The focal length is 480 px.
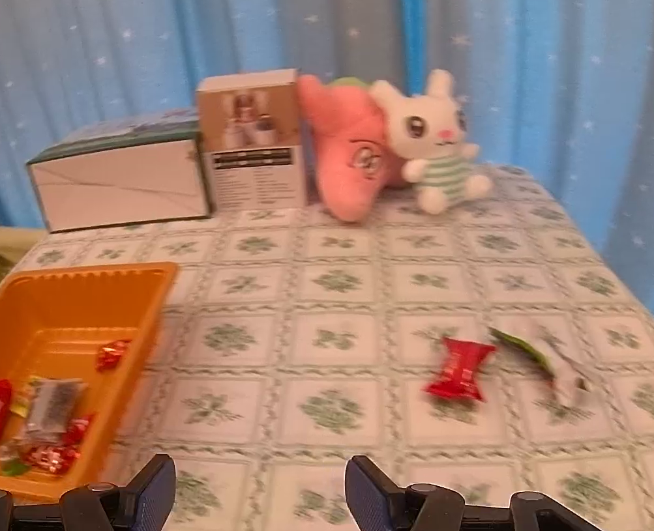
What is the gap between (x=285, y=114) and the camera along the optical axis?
0.635m

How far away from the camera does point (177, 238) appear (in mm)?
644

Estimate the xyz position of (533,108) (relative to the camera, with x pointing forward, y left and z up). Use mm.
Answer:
(813, -382, 299)

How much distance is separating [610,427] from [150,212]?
63.9cm

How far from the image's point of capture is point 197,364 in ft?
1.439

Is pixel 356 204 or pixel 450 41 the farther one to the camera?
pixel 450 41

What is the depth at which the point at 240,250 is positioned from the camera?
608mm

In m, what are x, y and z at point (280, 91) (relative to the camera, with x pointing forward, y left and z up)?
(0.618, 0.055, 0.233)

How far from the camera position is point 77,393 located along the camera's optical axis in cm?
39.1

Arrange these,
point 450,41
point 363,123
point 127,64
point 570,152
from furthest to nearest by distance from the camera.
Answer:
point 127,64 → point 570,152 → point 450,41 → point 363,123

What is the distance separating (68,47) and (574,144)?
3.584 ft

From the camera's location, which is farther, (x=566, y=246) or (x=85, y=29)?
(x=85, y=29)

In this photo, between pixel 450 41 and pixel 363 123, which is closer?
pixel 363 123

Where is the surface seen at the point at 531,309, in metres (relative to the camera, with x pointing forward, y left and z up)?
(0.484, -0.217, -0.039)

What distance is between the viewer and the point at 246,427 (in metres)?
0.373

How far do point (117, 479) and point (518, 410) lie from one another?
33.3 centimetres

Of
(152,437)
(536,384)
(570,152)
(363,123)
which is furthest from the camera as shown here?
(570,152)

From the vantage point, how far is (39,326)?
0.486 metres

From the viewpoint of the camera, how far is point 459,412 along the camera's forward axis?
1.241 feet

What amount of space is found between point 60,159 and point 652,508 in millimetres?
812

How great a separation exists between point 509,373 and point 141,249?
1.583ft

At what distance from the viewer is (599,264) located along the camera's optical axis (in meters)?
0.545

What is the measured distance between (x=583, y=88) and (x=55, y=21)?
111.6 centimetres
